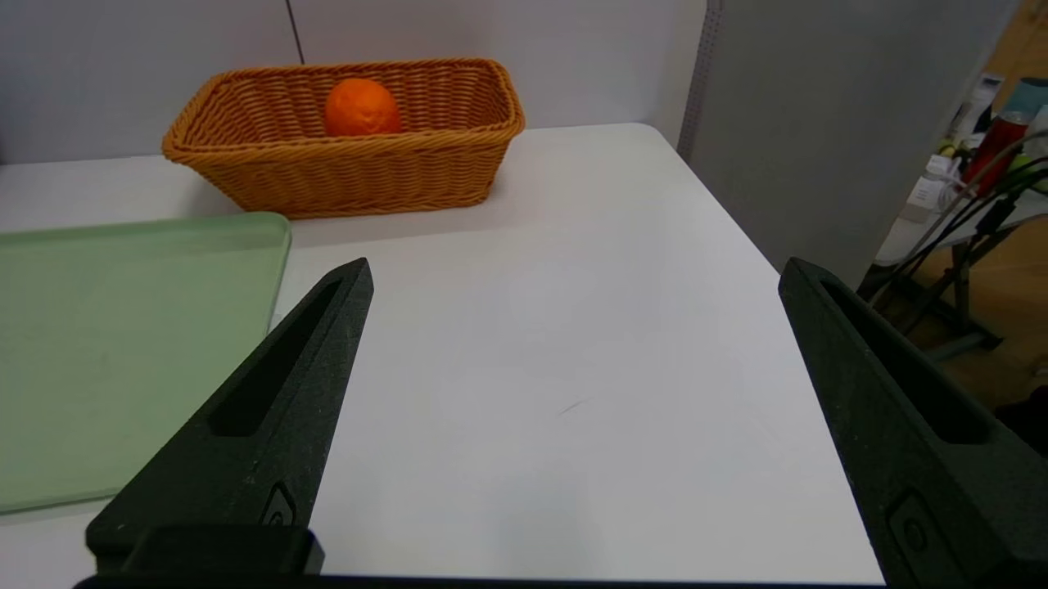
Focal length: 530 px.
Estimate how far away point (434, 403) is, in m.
0.330
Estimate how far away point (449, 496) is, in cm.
28.4
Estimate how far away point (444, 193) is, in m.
0.484
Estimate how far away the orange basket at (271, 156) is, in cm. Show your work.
Real size ~ 27.8 cm
Opposite edges: (162, 148), (520, 131)
Size in the image = sqrt((520 - 162)**2 + (148 - 131)**2) = 358 px
Distance from the camera = focal length * real size / size in the image = 530 * 27.8 / 358 = 41.2 cm
